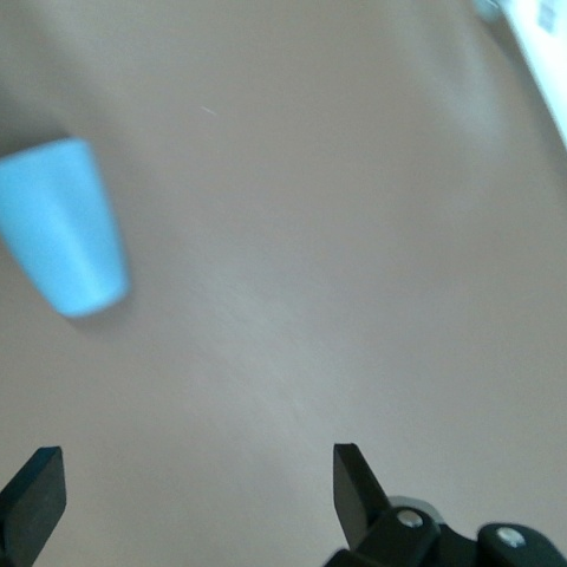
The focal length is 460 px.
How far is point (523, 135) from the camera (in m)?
0.432
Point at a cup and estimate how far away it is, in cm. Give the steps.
Position in the image: (56, 242)
Edge pixels: (23, 152), (88, 314)
Size in the image = sqrt((88 - 23)**2 + (314 - 152)**2) = 175 px
Physical size ~ 12.0 cm
Depth = focal length * physical size / size in the image = 460 * 12.0 / 175 = 31.5 cm
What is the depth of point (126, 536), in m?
0.390
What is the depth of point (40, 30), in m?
0.320
